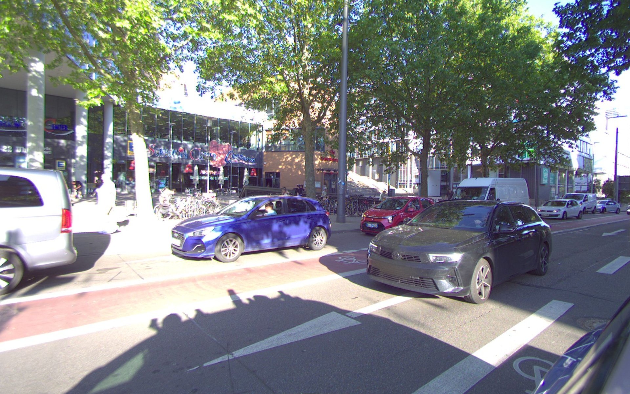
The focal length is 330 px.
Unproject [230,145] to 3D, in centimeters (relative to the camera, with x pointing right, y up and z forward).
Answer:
(-1078, 616, 4356)

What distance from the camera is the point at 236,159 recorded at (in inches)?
1736

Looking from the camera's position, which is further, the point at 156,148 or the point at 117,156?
the point at 156,148

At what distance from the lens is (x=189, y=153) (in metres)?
40.2

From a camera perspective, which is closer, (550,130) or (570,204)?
(570,204)

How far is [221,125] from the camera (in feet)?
160

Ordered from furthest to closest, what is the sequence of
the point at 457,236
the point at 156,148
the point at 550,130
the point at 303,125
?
the point at 156,148 > the point at 550,130 > the point at 303,125 > the point at 457,236

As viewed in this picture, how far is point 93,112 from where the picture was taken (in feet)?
112

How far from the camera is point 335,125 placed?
60.5ft

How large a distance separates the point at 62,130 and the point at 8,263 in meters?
35.2

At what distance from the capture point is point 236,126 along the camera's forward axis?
49.7 meters

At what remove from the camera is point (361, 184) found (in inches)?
2690

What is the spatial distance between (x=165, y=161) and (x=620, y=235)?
130 feet

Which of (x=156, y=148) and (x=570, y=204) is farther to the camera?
(x=156, y=148)

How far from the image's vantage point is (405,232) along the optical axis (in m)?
5.15

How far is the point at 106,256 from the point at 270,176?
42.6 metres

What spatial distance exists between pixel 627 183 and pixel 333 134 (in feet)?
194

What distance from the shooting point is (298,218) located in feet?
27.7

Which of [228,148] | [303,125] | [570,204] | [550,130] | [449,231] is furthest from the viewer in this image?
[228,148]

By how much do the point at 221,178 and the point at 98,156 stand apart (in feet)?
42.5

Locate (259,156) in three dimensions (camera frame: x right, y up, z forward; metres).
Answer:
(-7.37, 5.09, 46.30)

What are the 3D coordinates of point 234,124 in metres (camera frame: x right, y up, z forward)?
(-11.33, 9.75, 48.17)

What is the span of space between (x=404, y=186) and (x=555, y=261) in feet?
221
